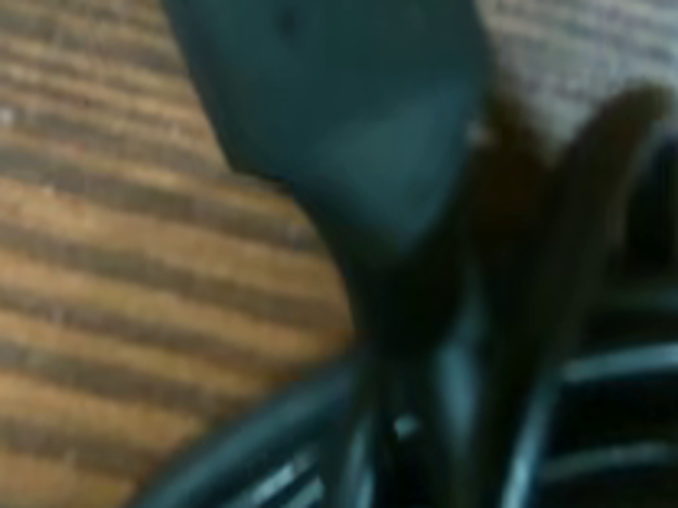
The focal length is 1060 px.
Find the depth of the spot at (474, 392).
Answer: roughly 7.8 cm
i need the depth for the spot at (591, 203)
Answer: roughly 7.8 cm
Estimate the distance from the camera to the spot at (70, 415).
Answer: roughly 8.4 cm
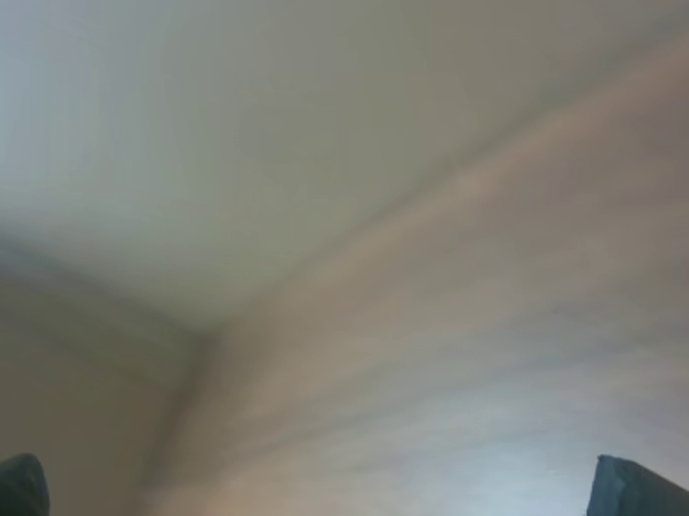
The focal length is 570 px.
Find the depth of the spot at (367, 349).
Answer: roughly 53.6 cm
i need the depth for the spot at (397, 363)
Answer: roughly 48.4 cm
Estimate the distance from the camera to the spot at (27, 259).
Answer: roughly 89.4 cm
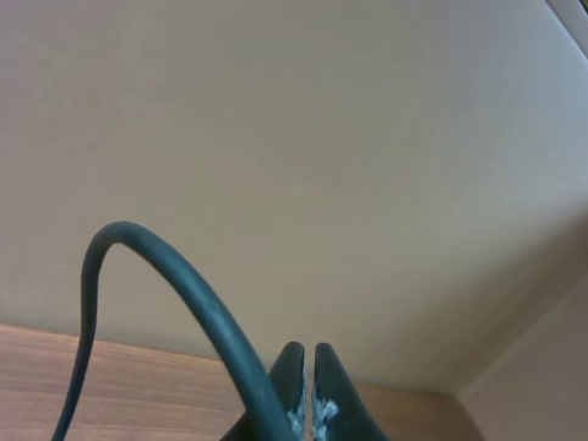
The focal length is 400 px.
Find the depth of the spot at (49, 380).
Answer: roughly 52.4 cm
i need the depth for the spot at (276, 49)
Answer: roughly 45.2 cm
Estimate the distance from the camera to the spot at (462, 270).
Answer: roughly 76.3 cm
